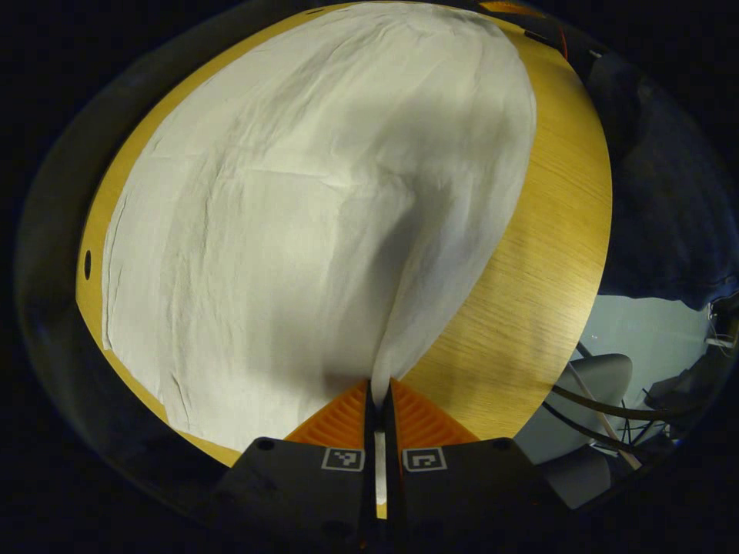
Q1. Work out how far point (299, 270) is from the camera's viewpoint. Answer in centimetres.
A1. 14.7 centimetres.

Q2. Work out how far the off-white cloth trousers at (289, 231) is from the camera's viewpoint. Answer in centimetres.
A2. 14.7 centimetres.

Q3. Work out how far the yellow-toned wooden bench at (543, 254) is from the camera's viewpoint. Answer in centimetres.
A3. 12.9 centimetres.

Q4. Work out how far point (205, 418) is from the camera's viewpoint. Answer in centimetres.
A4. 16.1 centimetres.

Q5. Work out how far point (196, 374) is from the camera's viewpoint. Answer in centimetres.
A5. 16.0 centimetres.

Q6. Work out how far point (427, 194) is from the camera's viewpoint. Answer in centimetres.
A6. 13.4 centimetres.

